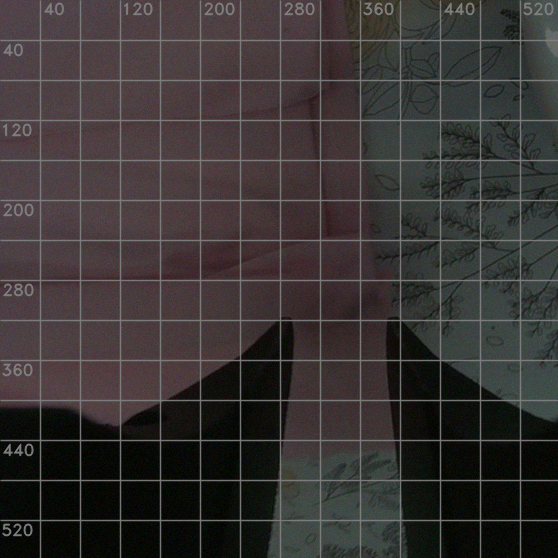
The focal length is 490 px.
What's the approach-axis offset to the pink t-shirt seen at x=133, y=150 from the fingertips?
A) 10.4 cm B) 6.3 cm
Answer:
B
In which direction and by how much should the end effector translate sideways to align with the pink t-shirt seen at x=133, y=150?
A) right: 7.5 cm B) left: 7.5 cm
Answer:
B
